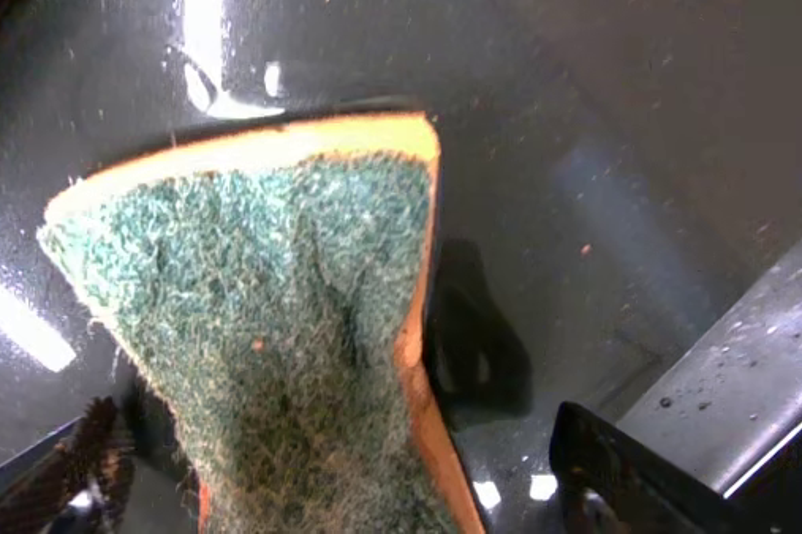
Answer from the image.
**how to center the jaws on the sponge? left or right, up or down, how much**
left: 1.2 centimetres; up: 4.4 centimetres

